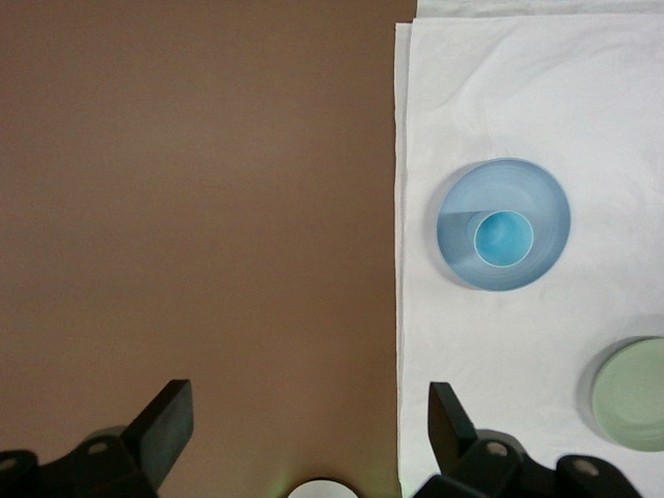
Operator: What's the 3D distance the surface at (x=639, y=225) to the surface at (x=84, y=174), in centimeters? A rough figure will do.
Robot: Around 85 centimeters.
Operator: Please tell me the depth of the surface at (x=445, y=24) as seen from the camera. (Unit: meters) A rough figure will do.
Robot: Around 0.56 meters.
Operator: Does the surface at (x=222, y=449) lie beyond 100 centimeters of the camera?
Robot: No.
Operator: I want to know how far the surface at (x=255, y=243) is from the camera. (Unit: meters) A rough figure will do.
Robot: Around 0.63 meters.
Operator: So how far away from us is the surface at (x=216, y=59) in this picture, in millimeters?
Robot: Around 579 millimeters.
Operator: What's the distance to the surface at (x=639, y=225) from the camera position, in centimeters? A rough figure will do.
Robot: Around 60 centimeters.
